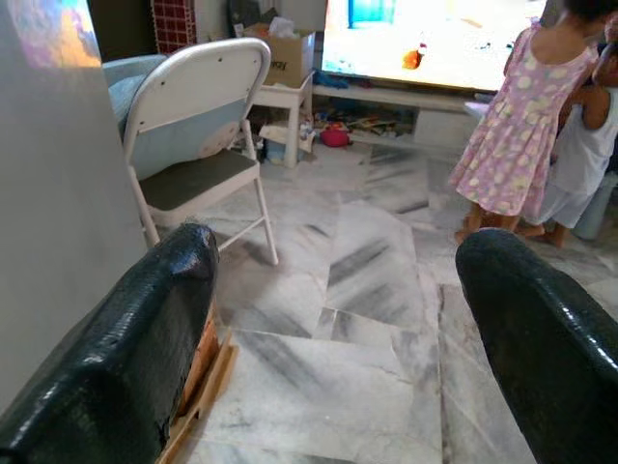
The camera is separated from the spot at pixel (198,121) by 95 centimetres.
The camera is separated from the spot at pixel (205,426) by 89 centimetres.
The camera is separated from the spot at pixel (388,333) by 115 centimetres.
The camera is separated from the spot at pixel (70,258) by 56 centimetres.
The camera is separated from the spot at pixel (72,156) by 55 centimetres.
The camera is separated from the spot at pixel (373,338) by 113 centimetres.
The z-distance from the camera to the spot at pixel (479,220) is 154 centimetres.
